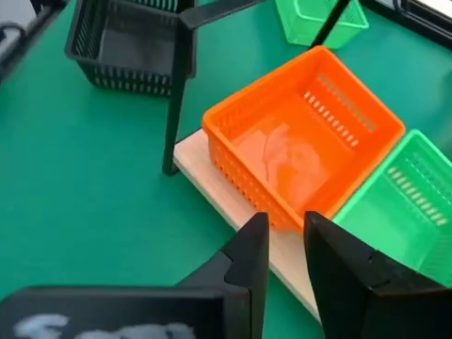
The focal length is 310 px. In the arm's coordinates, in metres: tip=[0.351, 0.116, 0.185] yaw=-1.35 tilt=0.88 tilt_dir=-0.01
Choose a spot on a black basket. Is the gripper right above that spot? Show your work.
Black basket: pixel (123, 29)
Where the gripper would land: (210, 289)
Gap right in the image ≈ -0.121 m
Gap up in the image ≈ 0.272 m
Image right, in the arm's axes = (cos(yaw), sin(yaw)) = (cos(-1.35), sin(-1.35)) = (0.219, -0.976)
Image up, in the arm's axes = (-sin(yaw), cos(yaw)) = (0.976, 0.219)
Move = gap right · image right + gap up · image up = -0.121 · (0.219, -0.976) + 0.272 · (0.976, 0.219) = (0.239, 0.178) m
Goal = tip + move = (0.351, 0.116) + (0.239, 0.178) = (0.590, 0.294) m
Length of the move = √(0.239² + 0.178²) = 0.298 m
Lined up (within 0.02 m)? 0.298 ≥ 0.02, so no
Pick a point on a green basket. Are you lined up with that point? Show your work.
Green basket: pixel (418, 212)
Where the gripper would land: (210, 289)
Gap right in the image ≈ 0.190 m
Gap up in the image ≈ 0.070 m
Image right, in the arm's axes = (cos(yaw), sin(yaw)) = (cos(-1.35), sin(-1.35)) = (0.219, -0.976)
Image up, in the arm's axes = (-sin(yaw), cos(yaw)) = (0.976, 0.219)
Move = gap right · image right + gap up · image up = 0.190 · (0.219, -0.976) + 0.070 · (0.976, 0.219) = (0.110, -0.170) m
Goal = tip + move = (0.351, 0.116) + (0.110, -0.170) = (0.461, -0.054) m
Length of the move = √(0.110² + (-0.170)²) = 0.202 m
Lined up (within 0.02 m)? 0.202 ≥ 0.02, so no
